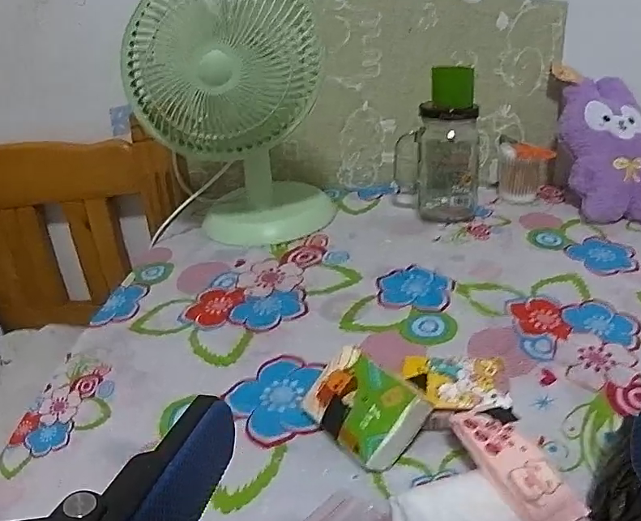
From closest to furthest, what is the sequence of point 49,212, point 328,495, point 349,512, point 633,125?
1. point 349,512
2. point 328,495
3. point 633,125
4. point 49,212

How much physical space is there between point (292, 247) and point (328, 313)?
5.76 inches

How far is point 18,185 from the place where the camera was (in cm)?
73.6

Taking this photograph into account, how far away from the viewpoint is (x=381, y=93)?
66.1 cm

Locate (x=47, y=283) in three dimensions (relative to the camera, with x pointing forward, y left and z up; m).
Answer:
(0.827, 0.512, -0.042)

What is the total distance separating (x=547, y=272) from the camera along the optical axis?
46.0 cm

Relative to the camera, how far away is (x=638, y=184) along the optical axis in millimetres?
524

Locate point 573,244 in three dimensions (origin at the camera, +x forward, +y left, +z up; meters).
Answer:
(0.506, -0.280, 0.018)

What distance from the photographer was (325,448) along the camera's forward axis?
0.980ft

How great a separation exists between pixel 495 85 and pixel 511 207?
177 millimetres

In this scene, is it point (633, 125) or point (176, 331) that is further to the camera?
point (633, 125)

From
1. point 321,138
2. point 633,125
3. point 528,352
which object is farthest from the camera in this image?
point 321,138

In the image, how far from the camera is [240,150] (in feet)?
1.713

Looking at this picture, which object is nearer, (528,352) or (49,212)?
(528,352)

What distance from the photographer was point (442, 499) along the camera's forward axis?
0.226 meters

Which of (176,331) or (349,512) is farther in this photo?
(176,331)

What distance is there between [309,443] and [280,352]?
102 millimetres

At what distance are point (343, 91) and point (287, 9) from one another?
0.243 meters

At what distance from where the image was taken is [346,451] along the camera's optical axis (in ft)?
0.968

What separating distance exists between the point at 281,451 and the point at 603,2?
686mm

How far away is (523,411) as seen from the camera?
11.90 inches

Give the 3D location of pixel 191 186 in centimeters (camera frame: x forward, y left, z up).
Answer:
(75.1, 20.2, 11.1)

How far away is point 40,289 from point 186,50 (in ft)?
2.007
